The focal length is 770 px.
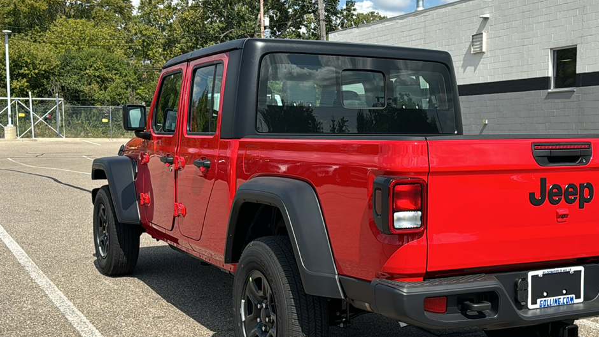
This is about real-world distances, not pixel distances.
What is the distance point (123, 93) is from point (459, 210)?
2303 inches

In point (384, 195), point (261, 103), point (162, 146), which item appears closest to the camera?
point (384, 195)

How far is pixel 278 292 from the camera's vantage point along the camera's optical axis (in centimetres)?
395

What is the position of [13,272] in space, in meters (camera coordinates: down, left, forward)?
(0.99, 2.69, 7.57)

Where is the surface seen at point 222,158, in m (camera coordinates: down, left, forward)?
(-0.06, 0.47, 4.87)

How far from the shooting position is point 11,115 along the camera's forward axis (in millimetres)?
44665

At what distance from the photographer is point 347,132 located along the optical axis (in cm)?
515

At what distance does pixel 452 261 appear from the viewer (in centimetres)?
341

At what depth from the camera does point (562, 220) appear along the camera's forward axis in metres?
3.62

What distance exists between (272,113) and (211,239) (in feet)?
2.98

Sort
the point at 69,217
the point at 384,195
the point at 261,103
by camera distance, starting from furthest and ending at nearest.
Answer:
the point at 69,217 → the point at 261,103 → the point at 384,195

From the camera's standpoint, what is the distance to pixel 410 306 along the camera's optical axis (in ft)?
10.6

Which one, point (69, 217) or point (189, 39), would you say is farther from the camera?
point (189, 39)

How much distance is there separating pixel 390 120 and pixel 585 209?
1910 millimetres

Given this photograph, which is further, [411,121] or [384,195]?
[411,121]

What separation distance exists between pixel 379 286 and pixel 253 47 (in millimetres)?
2099

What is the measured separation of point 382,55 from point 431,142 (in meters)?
2.15

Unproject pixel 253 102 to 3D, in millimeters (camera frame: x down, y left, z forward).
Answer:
(-403, 278, 4853)

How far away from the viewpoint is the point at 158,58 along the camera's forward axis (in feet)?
215

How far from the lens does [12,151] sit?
3178 cm

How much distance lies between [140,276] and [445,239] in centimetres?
455

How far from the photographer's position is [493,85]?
24974mm
